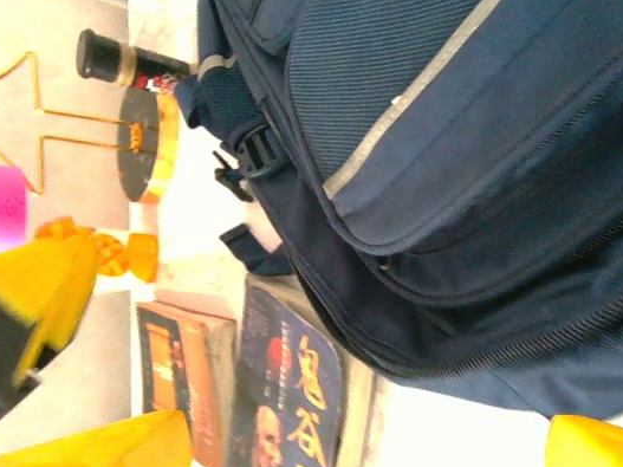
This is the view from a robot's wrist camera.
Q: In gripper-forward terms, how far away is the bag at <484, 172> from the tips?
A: 0.086 metres more.
